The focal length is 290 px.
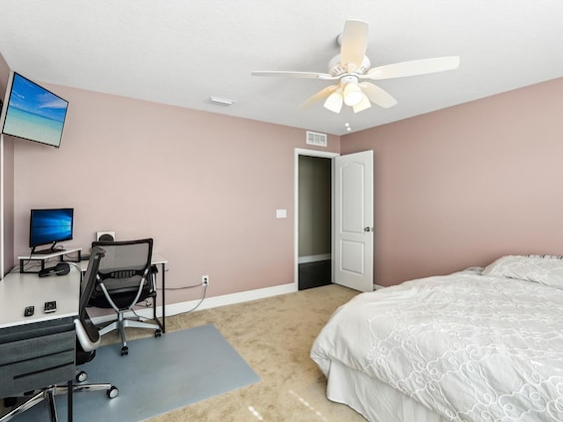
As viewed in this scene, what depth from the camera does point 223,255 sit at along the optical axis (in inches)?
152

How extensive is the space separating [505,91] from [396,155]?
1.37 meters

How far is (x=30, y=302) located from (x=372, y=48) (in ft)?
9.09

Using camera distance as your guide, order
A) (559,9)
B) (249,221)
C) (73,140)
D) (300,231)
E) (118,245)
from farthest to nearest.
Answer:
(300,231)
(249,221)
(73,140)
(118,245)
(559,9)

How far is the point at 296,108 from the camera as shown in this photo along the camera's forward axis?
139 inches

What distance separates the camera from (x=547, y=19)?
5.92 ft

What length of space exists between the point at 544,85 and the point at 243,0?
289 centimetres

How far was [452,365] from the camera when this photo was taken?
4.59ft

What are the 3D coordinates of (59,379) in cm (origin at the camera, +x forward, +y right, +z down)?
(152, -113, 86)

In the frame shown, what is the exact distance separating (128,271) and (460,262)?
3.52 meters

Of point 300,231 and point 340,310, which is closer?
point 340,310

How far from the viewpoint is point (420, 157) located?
147 inches

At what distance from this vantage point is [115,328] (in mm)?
2885

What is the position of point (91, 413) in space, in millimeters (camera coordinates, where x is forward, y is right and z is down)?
(1879, -1204, 1285)

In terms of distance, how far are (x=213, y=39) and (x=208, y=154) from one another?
5.89 ft

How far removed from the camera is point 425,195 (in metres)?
3.71

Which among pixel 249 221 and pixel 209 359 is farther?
pixel 249 221

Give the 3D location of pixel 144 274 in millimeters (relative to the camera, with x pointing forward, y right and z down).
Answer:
(2669, -1240, 578)

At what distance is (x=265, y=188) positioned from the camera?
4.20 metres

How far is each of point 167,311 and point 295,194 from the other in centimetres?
235

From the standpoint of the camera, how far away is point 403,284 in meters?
2.42

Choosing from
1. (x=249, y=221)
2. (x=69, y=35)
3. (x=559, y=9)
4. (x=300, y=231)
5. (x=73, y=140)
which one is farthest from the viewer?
(x=300, y=231)

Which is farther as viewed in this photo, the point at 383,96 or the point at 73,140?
the point at 73,140
